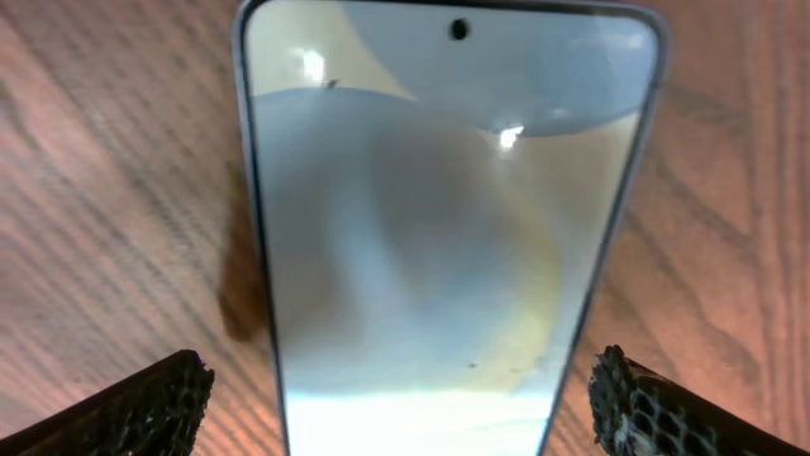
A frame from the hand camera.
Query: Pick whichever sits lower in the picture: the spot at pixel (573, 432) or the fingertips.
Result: the spot at pixel (573, 432)
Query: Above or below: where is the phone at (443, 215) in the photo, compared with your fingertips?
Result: above
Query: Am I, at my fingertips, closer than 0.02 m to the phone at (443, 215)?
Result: no
